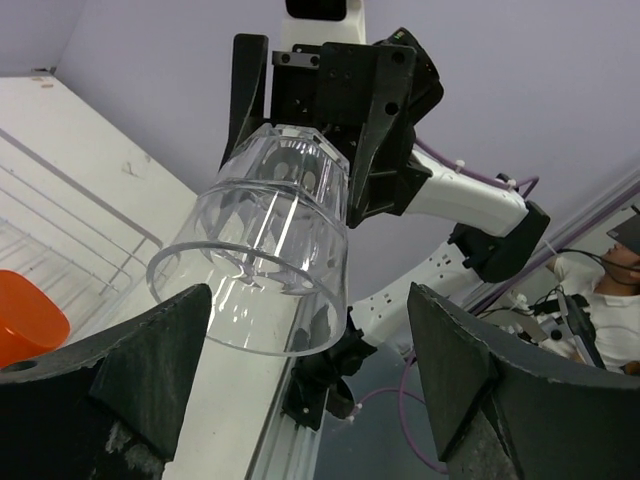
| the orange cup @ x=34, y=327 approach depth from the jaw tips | 7.9 cm |
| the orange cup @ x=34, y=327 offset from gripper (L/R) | Left 22.9 cm |
